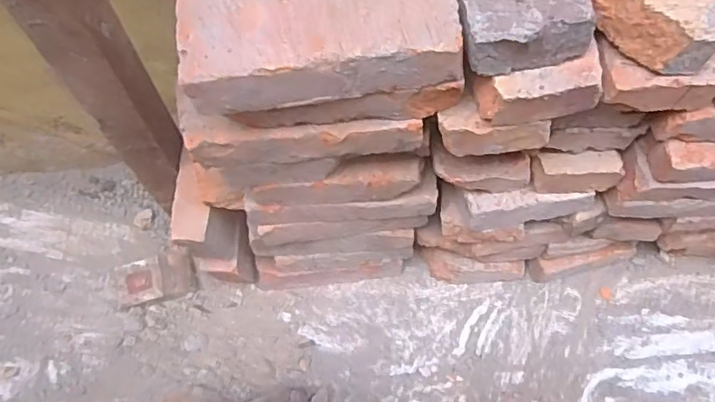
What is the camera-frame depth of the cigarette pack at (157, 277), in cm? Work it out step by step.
Edge pixels: (118, 286), (194, 269)
Real size parallel to the image plane ≈ 10.0 cm
Size in pixels = √((194 − 118)² + (286 − 269)²) = 78 px
Focal length ≈ 580 px
Depth = focal length × real size ÷ size in pixels = 580 × 10.0 ÷ 78 = 74.4 cm
